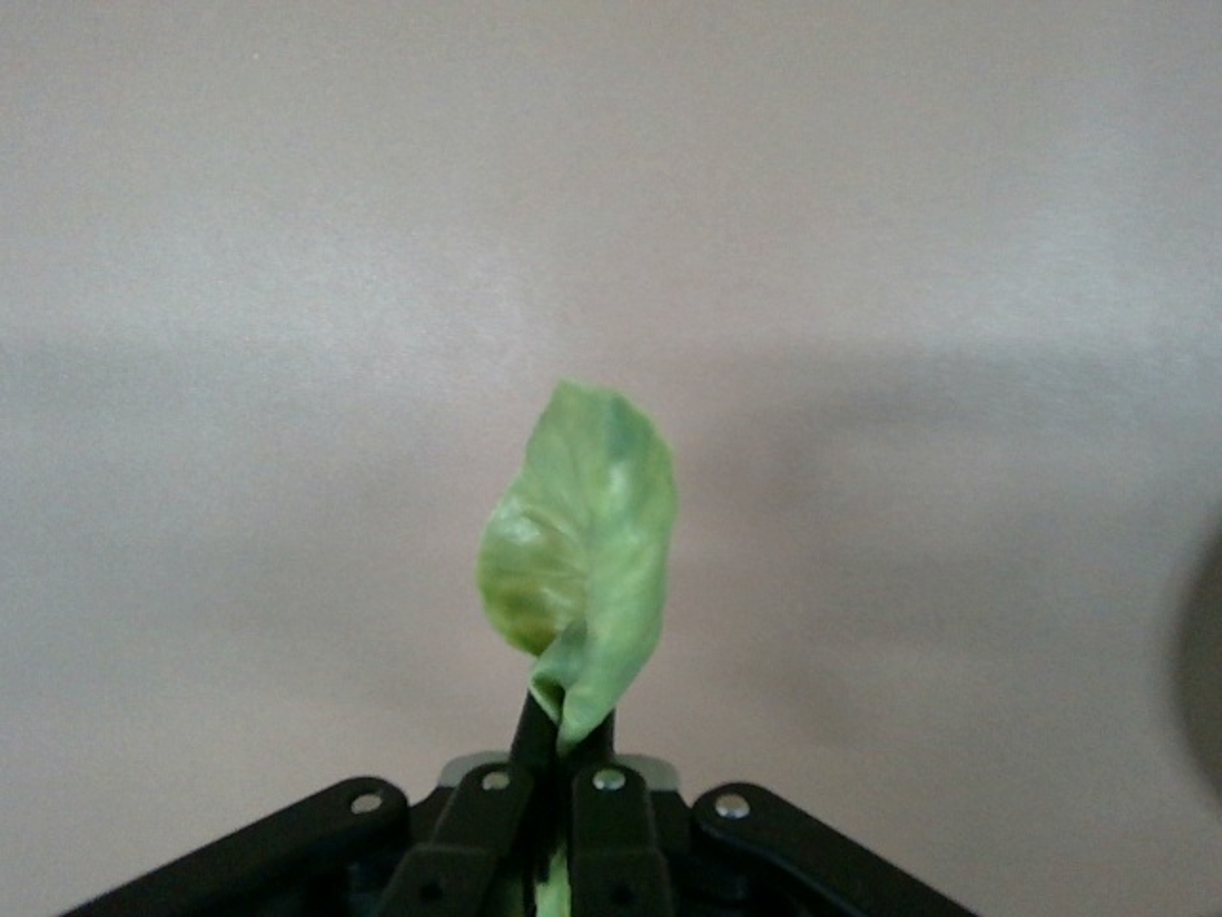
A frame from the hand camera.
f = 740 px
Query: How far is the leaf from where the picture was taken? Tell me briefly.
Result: Estimated at 0.147 m.
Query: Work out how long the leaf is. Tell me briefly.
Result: Around 0.064 m long.
